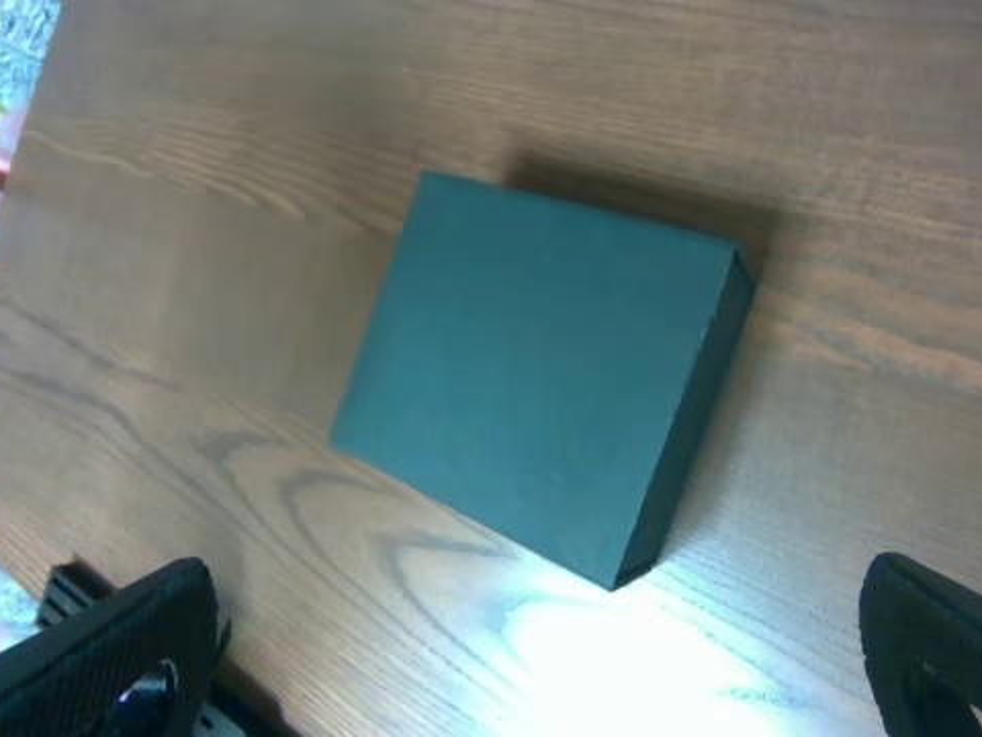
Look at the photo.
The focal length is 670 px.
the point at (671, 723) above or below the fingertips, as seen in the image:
Below.
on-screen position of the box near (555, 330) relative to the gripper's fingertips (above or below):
Above.
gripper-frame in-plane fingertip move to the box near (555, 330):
Right by 13 millimeters; down by 60 millimeters.
